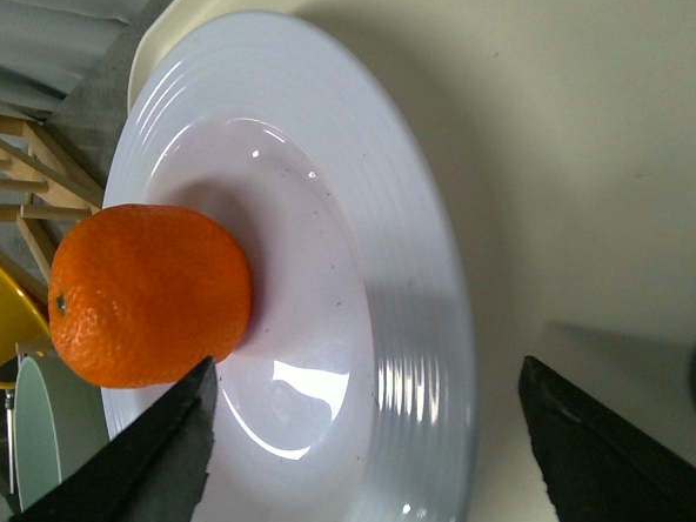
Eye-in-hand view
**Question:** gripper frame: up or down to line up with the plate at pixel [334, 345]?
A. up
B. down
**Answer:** B. down

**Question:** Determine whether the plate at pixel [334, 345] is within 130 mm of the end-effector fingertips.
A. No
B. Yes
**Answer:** B. Yes

